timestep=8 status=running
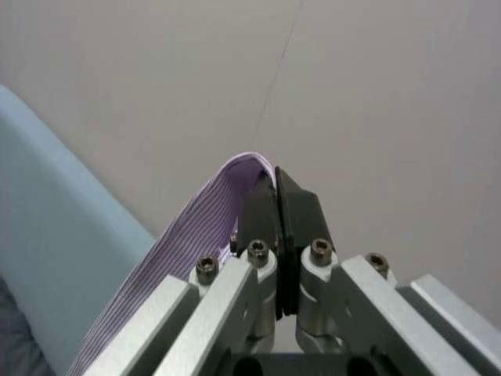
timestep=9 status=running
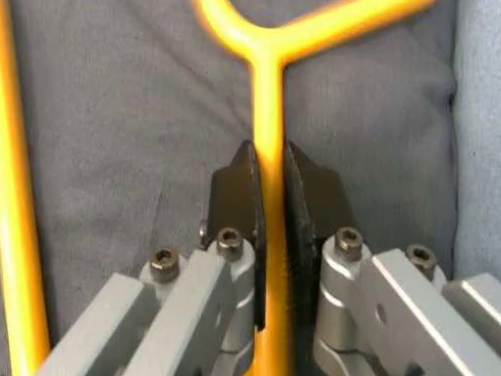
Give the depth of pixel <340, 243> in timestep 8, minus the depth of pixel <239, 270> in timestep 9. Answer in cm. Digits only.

43.7

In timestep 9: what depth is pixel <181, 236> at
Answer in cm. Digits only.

14.5

